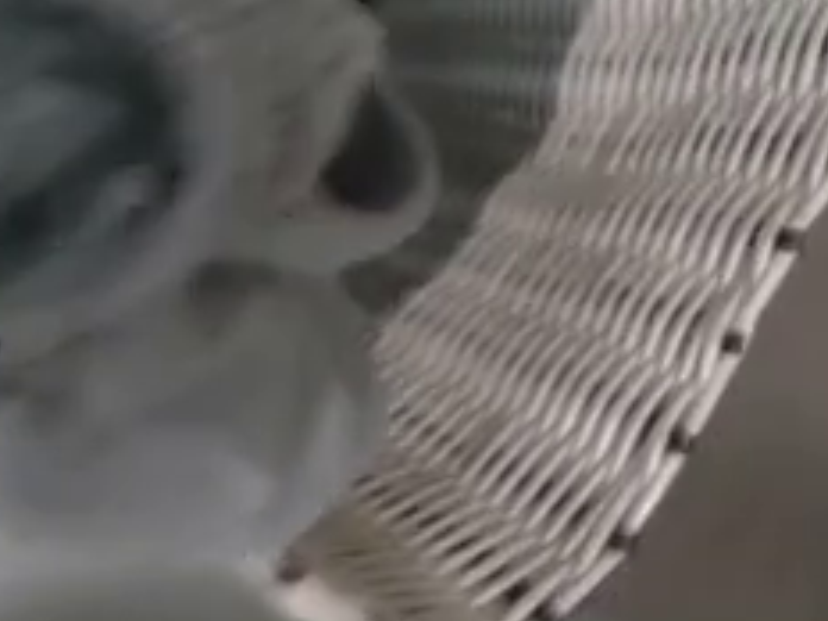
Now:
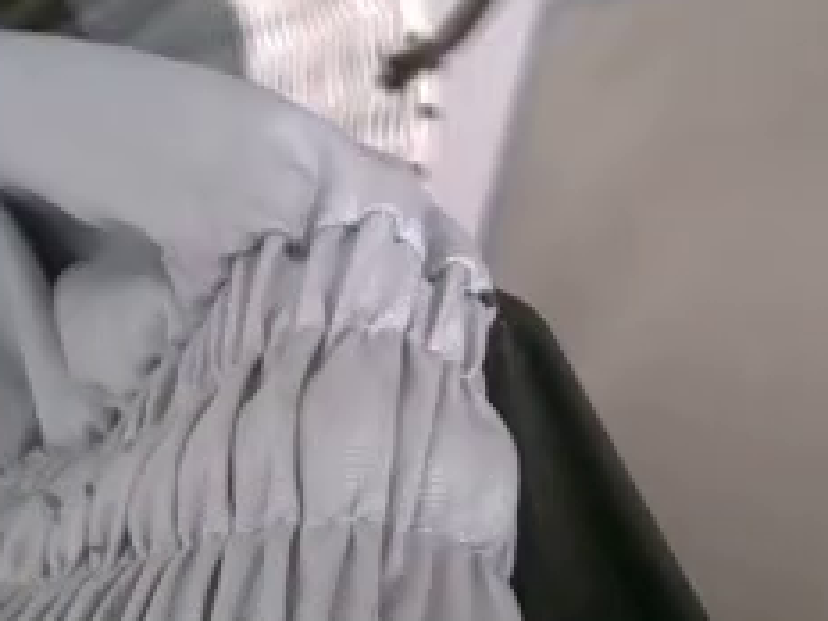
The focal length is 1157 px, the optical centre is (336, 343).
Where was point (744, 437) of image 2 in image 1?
out of view
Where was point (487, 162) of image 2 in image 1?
out of view
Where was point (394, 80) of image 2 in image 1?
out of view
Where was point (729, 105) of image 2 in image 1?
out of view
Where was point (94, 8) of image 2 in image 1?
out of view
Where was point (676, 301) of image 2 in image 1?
out of view
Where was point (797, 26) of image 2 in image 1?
out of view
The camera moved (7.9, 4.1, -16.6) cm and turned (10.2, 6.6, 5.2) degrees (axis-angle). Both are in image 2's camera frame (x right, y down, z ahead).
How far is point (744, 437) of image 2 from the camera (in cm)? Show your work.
Match in image 1: out of view, so can't triangulate
Estimated depth ~ 93.6 cm
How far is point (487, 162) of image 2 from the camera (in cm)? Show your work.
Match in image 1: out of view, so can't triangulate
Estimated depth ~ 124.0 cm
